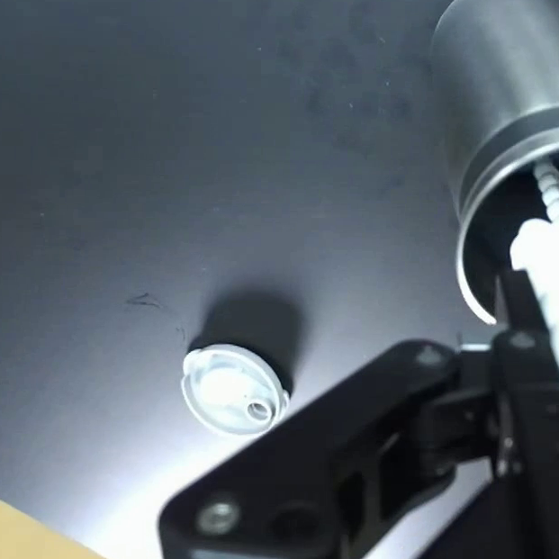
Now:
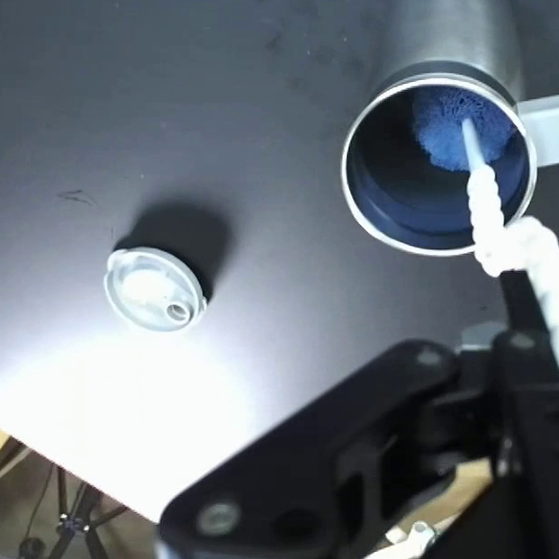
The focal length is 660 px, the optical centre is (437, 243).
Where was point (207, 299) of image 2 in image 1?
[288, 392]
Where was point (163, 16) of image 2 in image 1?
[200, 96]
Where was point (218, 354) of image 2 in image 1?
hidden
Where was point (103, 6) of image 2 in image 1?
[140, 98]
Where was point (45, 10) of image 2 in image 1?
[87, 113]
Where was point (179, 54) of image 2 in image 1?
[221, 132]
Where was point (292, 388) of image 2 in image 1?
hidden
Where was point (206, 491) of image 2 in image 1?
on the gripper
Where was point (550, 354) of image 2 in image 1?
on the gripper
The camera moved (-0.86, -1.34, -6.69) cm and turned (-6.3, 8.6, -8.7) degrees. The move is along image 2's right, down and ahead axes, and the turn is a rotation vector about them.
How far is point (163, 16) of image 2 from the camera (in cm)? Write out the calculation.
Match in image 1: (200, 96)
Lens distortion: small
Corrected for the turn = (200, 96) rotated by (6.3, -8.6, 8.7) degrees = (104, -42)
Parallax in x = 104 - 163 = -59 px
Pixels from centre = 104 - 437 = -333 px
Depth = (focal length * move right - pixels from centre * move ahead) / parallax = (660 * (-0.86) - (-333) * (-6.69)) / (-59) = (-567.6 - 2227.77) / (-59) = -2795.37 / (-59) = 47.4 cm
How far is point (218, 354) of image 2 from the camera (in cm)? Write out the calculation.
Match in image 1: hidden, so can't triangulate
Estimated depth: about 65.2 cm
